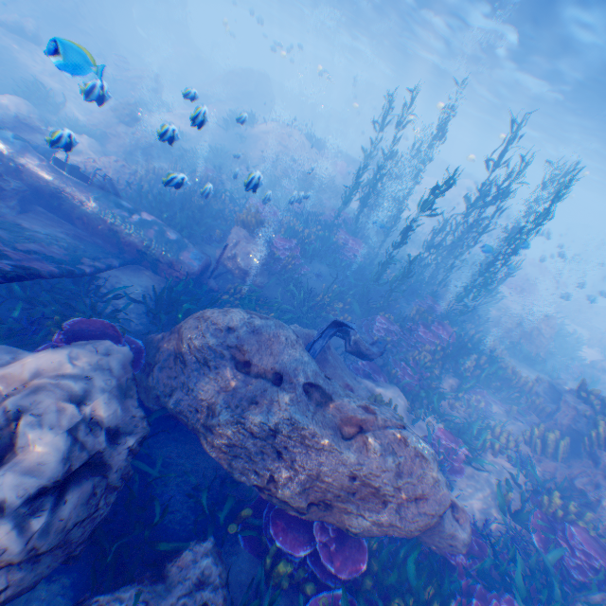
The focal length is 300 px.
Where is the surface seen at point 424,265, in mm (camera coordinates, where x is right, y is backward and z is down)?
(5961, -14844, -1832)

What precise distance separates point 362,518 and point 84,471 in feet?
13.2

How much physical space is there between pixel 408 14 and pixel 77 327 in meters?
27.0

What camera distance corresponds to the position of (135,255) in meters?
8.91

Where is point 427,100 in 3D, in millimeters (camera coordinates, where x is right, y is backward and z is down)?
(19109, -46500, -31024)

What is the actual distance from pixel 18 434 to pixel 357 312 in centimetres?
1034

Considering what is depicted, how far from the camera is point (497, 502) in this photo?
23.0 ft

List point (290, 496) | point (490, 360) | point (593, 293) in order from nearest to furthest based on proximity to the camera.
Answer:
1. point (290, 496)
2. point (490, 360)
3. point (593, 293)

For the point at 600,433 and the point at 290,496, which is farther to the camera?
the point at 600,433

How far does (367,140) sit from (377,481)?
1810 inches

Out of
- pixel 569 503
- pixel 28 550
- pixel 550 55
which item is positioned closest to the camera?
pixel 28 550

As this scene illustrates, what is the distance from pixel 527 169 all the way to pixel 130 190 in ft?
258

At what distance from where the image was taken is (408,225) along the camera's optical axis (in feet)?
34.8

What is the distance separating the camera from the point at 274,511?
5465mm

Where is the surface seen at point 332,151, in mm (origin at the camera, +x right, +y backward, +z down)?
(2661, -27031, -13558)

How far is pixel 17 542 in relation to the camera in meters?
2.92

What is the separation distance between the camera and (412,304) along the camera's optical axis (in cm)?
1438

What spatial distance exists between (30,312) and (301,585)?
285 inches

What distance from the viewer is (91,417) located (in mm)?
3818

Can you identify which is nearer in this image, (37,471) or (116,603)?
(37,471)

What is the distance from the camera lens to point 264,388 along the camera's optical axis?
18.5 ft

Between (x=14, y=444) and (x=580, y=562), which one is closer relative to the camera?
(x=14, y=444)

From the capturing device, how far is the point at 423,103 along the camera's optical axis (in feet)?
166
